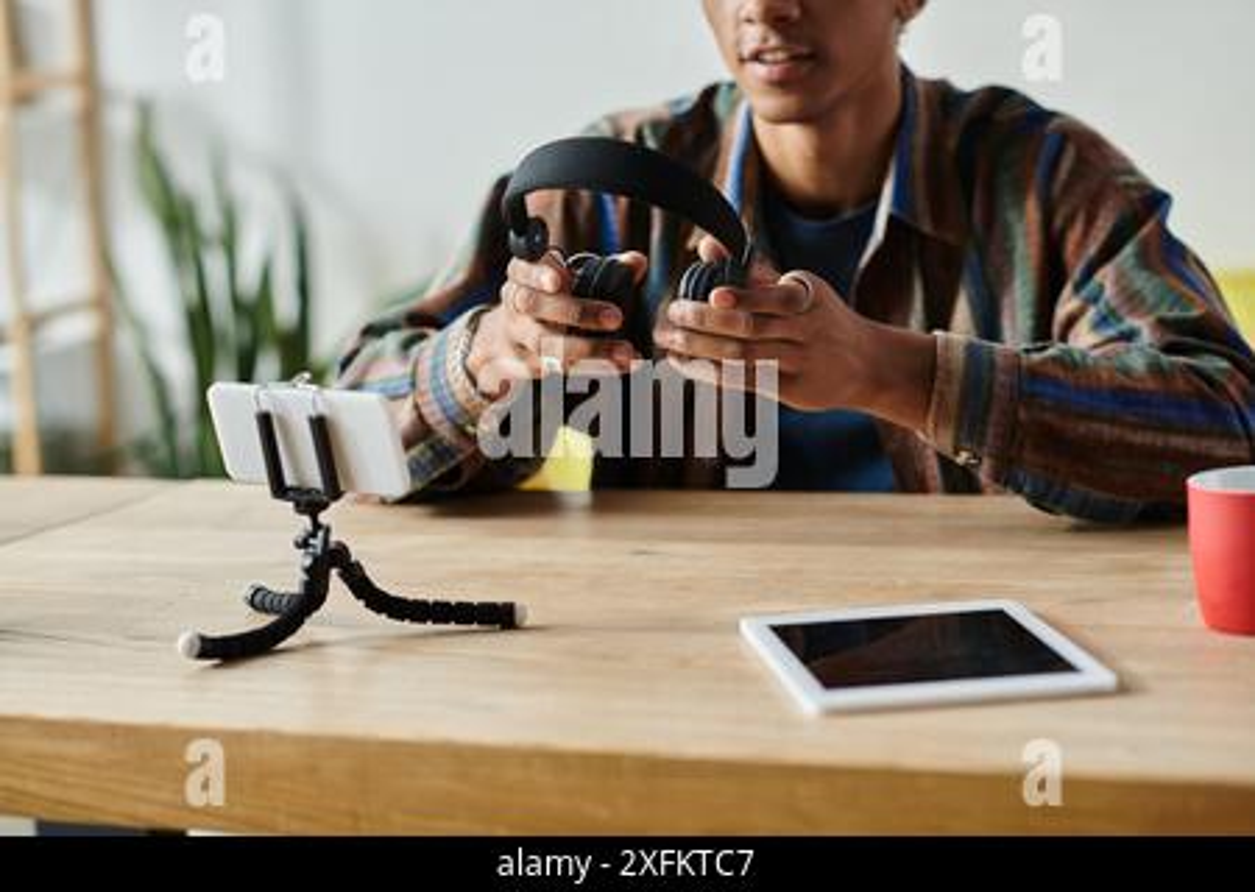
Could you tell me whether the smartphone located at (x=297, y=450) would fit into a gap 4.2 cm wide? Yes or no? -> no
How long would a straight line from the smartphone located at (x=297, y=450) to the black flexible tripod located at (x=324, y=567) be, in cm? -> Roughly 9.0 cm in a straight line.
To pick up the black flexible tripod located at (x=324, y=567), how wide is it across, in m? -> My estimate is 0.186 m.
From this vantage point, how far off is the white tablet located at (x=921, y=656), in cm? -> Around 164.3 cm.
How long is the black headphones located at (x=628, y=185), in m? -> It measures roughly 0.170 m.
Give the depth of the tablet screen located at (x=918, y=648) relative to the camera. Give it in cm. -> That's 166.4 cm.
